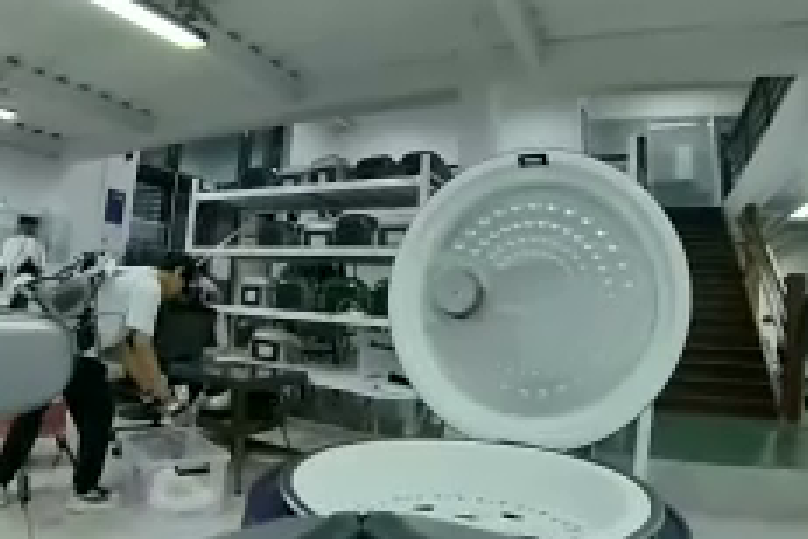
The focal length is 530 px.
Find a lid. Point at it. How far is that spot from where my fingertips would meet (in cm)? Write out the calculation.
Where the fingertips would meet: at (334, 509), depth ~ 10.7 cm
Lid: at (536, 309), depth ~ 44.8 cm
Ahead = object depth - fingertip depth = 44.8 - 10.7 = 34.1 cm
Right of the fingertips ~ 15.6 cm
Down from the fingertips ~ -1.1 cm
Total distance = sqrt(ahead**2 + right**2 + down**2) = sqrt(34.1**2 + 15.6**2 + (-1.1)**2) = 37.5 cm
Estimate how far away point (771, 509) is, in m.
2.414
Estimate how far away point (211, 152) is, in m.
5.445
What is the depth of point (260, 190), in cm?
369.6
